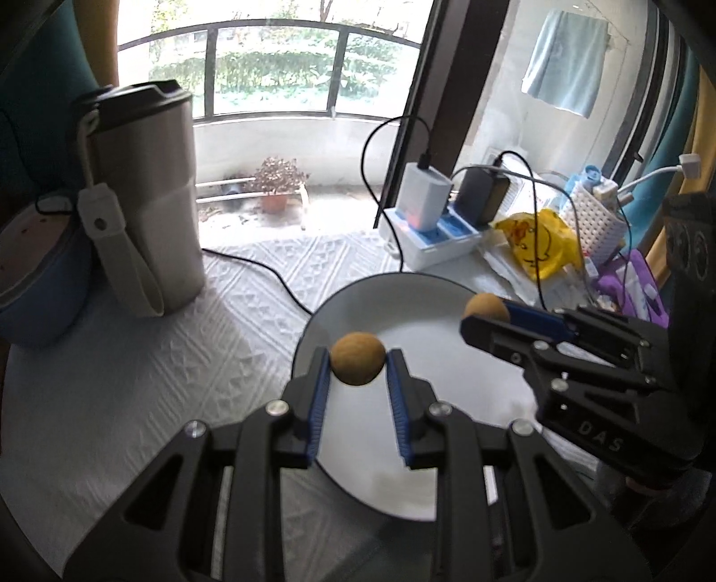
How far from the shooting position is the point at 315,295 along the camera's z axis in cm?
22.4

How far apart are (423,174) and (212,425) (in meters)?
0.262

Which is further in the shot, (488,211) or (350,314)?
(488,211)

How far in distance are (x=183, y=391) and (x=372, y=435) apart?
0.125 m

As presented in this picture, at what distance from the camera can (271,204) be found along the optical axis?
4.887 feet

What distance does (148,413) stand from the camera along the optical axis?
4.98 inches

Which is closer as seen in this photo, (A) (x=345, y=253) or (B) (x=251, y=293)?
(B) (x=251, y=293)

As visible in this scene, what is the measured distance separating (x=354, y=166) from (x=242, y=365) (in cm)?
174.5

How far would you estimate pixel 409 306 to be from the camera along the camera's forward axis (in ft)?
0.697

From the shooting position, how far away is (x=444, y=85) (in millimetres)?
244

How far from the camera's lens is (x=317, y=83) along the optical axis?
52.39 inches

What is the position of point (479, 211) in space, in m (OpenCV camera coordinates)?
(0.138, -0.086, 0.277)

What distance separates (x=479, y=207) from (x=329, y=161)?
153.4 cm

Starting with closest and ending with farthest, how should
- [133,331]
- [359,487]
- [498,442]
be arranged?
[498,442] < [359,487] < [133,331]

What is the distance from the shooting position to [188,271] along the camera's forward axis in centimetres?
17.6

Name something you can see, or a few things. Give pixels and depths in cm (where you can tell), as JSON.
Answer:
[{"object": "white plate", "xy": [365, 455], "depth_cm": 13.9}, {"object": "blue bowl", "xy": [36, 278]}, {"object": "white basket", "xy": [595, 224]}, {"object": "steel tumbler", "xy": [148, 197], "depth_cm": 11.2}, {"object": "small round brown fruit", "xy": [357, 364], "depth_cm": 10.9}]

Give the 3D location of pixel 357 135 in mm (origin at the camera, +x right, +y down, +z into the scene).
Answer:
(8, -999, 1587)

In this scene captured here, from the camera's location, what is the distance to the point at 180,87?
4.18 inches
